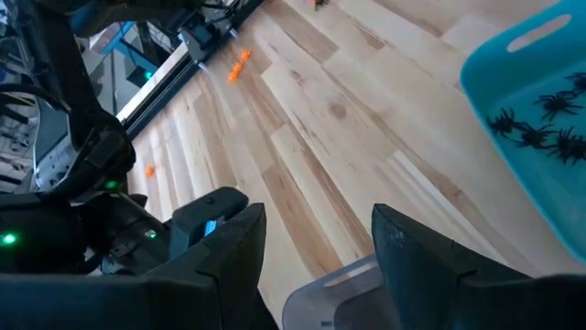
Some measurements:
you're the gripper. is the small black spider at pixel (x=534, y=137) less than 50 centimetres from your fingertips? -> Yes
